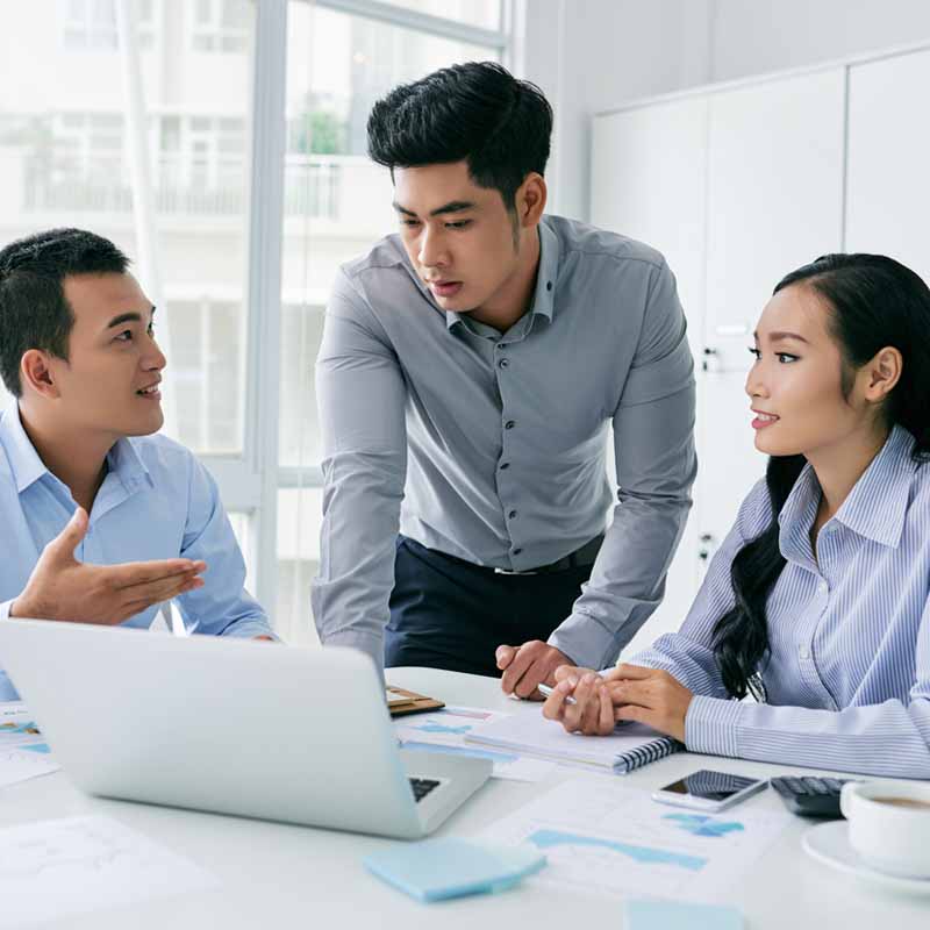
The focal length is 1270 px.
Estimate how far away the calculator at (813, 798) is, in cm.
119.0
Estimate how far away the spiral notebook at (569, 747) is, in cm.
142.4
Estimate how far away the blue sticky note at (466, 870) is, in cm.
100.0
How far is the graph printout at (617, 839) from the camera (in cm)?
110.1
